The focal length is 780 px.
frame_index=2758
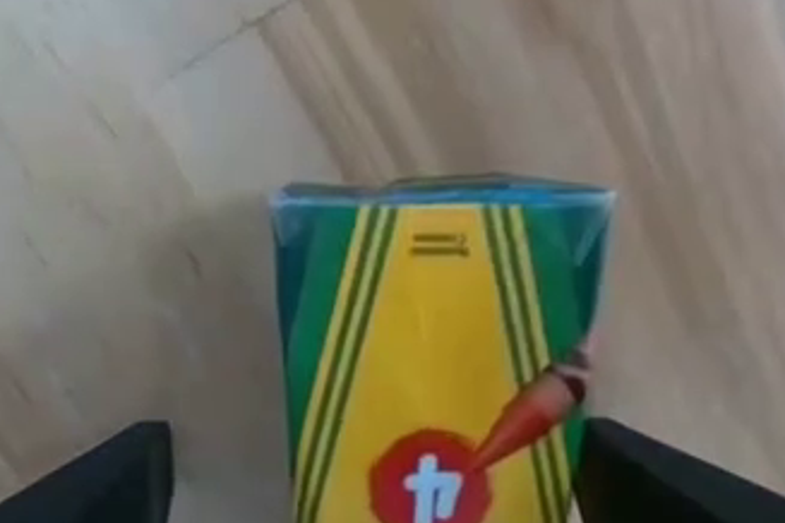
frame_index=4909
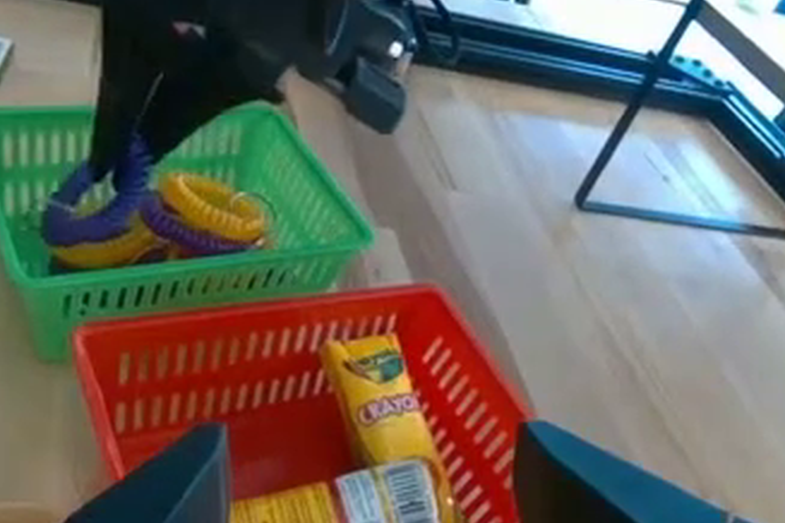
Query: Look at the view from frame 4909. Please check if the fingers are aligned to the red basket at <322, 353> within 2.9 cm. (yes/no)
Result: No.
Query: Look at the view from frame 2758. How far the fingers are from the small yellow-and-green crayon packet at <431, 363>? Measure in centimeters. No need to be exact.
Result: 3
